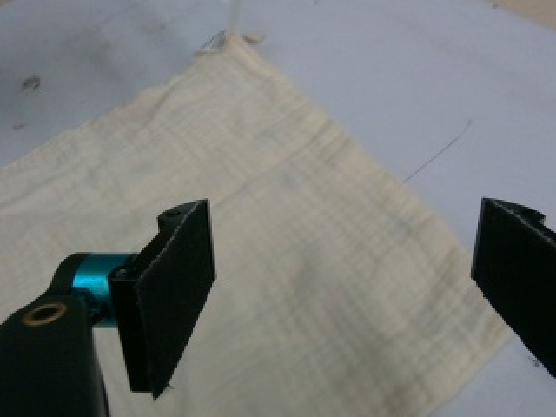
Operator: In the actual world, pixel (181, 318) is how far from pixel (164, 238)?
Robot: Looks like 18 millimetres.
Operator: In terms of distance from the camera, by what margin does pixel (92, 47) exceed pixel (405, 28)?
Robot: by 68 millimetres
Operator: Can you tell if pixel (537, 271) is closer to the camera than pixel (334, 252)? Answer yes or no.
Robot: yes
